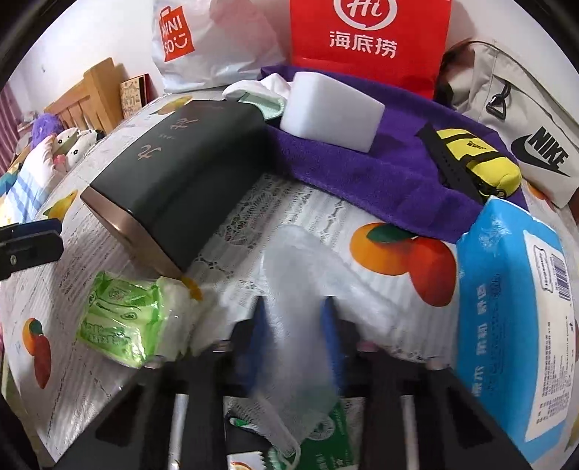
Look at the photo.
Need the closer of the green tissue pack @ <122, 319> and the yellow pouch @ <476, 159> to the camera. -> The green tissue pack.
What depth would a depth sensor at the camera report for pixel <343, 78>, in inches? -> 10.3 inches.
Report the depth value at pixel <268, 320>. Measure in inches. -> 4.6 inches.
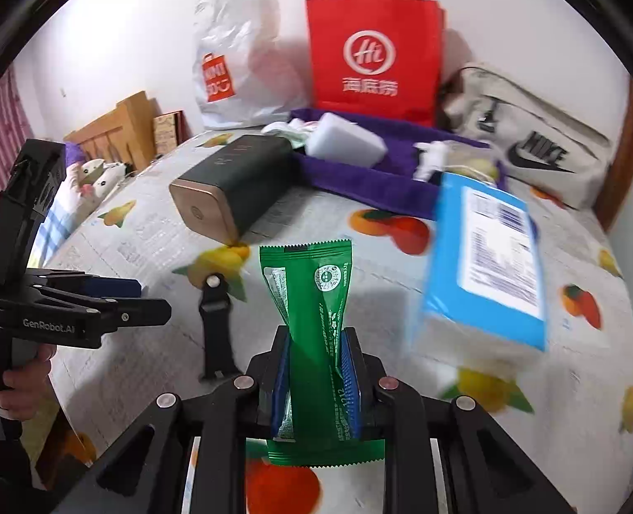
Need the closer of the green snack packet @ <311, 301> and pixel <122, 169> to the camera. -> The green snack packet @ <311, 301>.
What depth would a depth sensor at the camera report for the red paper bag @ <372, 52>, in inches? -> 12.3 inches.
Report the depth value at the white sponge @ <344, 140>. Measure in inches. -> 10.0 inches.
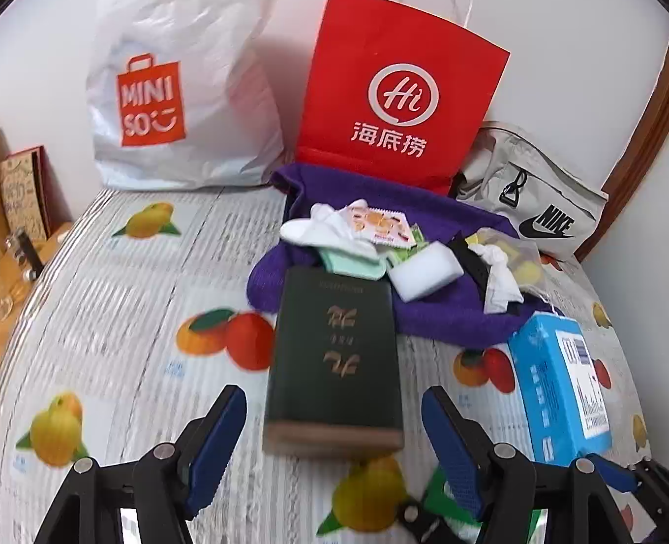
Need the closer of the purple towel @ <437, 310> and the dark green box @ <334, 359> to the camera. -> The dark green box.
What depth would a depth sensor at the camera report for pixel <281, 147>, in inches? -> 14.8 inches.
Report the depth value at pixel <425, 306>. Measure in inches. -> 9.8 inches.
